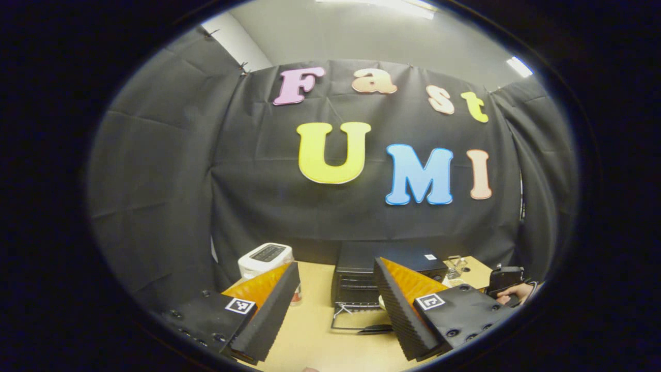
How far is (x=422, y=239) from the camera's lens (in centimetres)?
70.2

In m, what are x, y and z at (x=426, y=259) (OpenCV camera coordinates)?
(0.310, 0.262, 0.424)

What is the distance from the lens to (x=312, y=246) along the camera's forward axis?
2.531 ft

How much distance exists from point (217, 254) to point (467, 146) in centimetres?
167.8

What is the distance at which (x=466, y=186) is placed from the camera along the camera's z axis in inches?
26.81

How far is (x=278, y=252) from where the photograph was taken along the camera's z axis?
594mm

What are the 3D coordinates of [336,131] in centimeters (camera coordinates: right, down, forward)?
(2.9, -32.5, 78.6)

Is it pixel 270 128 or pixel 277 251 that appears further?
pixel 270 128

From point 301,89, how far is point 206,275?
136.2cm

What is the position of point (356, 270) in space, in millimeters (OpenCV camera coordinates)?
(70, 257, 401)

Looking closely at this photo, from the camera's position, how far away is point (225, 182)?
76.8 cm

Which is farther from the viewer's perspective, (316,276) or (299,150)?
(299,150)

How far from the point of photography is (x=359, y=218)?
2.430 ft

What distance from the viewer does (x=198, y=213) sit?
0.628 metres

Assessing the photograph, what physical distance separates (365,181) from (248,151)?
62.8 centimetres

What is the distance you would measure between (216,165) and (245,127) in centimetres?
29.5

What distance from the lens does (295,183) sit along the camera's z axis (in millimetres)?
761

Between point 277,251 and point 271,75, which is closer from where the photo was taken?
point 277,251

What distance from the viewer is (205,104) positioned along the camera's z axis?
59.2 centimetres

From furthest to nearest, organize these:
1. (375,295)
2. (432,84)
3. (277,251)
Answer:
(432,84) → (277,251) → (375,295)

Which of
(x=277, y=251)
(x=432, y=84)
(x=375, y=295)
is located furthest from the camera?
(x=432, y=84)

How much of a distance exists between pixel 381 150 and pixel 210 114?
3.140 ft

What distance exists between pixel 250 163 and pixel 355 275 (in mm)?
749
